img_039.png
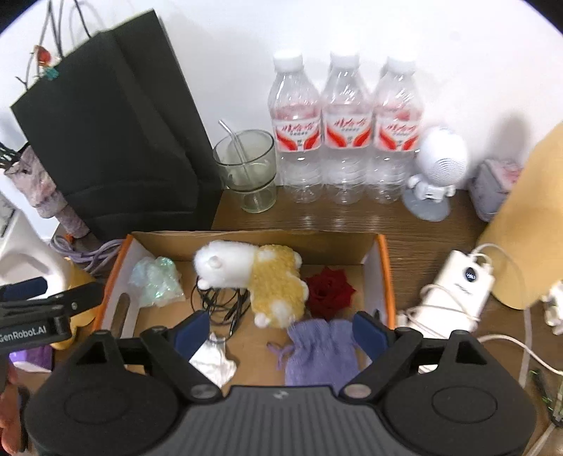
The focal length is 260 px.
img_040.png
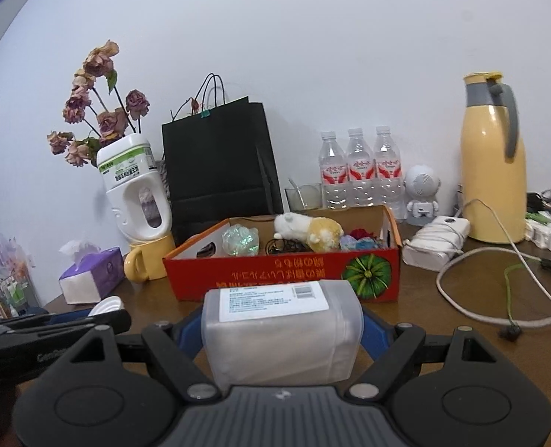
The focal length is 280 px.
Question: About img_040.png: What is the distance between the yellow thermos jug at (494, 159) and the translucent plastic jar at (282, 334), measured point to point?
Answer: 464 mm

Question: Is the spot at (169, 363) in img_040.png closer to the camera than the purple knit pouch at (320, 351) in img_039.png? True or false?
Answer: true

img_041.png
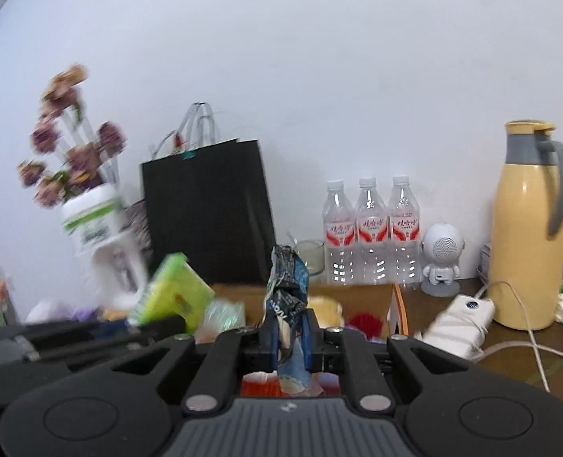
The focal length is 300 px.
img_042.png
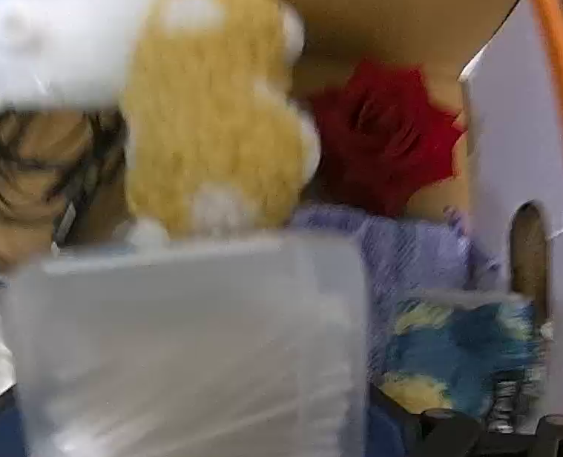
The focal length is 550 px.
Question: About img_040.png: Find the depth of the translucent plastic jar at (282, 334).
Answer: 110 mm

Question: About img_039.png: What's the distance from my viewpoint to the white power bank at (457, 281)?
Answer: 254 mm

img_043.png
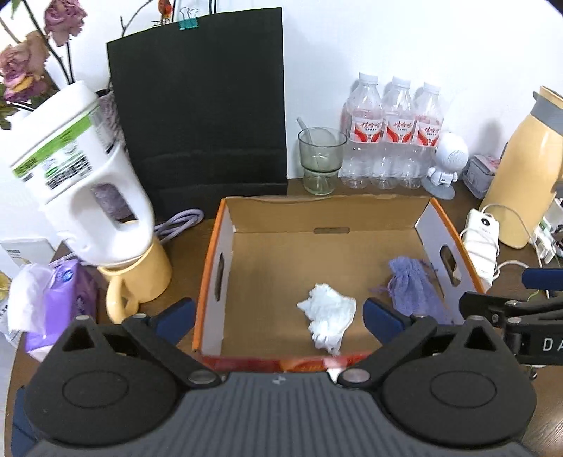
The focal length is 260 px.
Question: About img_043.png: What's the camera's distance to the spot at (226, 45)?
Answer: 259 mm

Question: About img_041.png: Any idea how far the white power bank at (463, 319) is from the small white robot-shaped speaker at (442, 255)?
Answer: 167 mm

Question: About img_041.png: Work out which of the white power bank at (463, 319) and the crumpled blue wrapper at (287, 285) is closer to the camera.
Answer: the crumpled blue wrapper

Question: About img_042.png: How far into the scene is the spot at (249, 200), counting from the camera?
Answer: 151 mm

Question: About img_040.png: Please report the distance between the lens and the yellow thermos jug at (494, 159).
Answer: 349 mm

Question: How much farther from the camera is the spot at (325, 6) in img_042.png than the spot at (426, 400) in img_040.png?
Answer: 160 mm

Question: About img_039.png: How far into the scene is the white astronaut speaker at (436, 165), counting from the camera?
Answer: 279 mm

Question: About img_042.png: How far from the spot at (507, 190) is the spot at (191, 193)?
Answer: 115 mm

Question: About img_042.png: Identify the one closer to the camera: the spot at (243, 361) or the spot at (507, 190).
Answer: the spot at (243, 361)

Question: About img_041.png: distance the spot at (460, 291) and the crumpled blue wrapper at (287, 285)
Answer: 509 mm

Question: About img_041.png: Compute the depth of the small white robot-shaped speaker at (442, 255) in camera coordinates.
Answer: 483 mm

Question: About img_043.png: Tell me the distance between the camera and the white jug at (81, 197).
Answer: 207 mm

